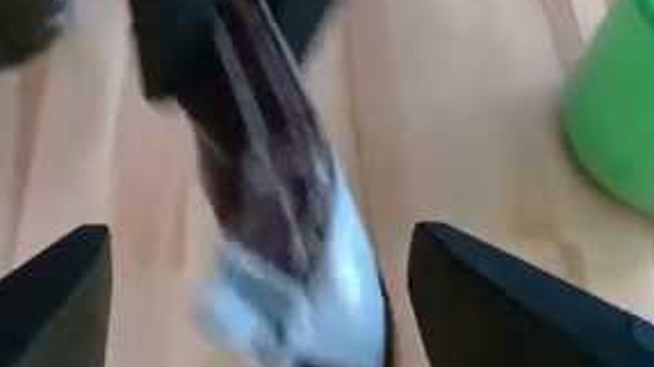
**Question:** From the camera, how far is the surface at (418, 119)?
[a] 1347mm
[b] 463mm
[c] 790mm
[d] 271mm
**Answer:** [b]

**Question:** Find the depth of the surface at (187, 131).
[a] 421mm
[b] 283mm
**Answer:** [a]

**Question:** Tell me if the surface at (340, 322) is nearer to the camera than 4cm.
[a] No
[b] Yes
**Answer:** [a]

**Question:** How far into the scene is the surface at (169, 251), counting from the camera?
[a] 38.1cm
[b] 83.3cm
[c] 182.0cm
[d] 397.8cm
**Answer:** [a]

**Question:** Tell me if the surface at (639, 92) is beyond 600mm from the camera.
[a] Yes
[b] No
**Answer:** [b]

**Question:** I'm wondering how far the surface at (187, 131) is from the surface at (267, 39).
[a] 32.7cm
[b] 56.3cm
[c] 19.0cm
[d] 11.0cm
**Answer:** [a]

